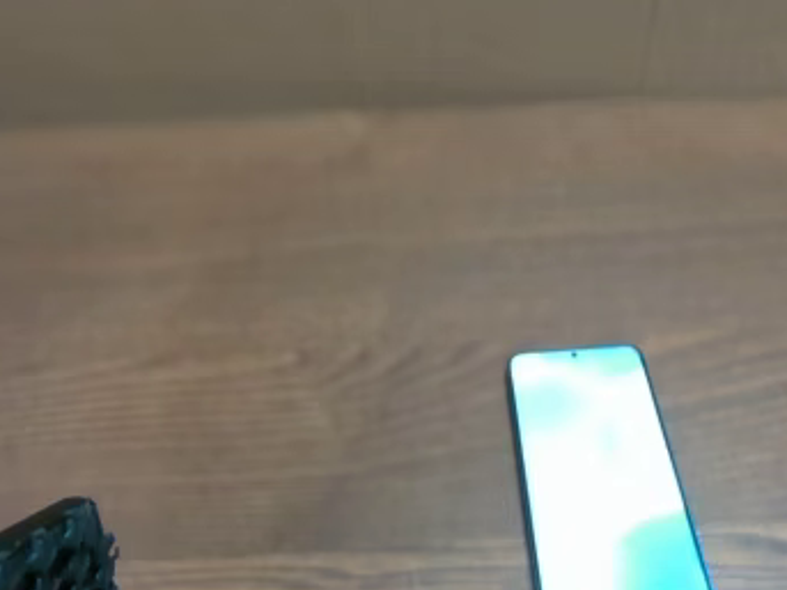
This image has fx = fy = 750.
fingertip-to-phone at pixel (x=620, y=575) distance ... 10.1 inches
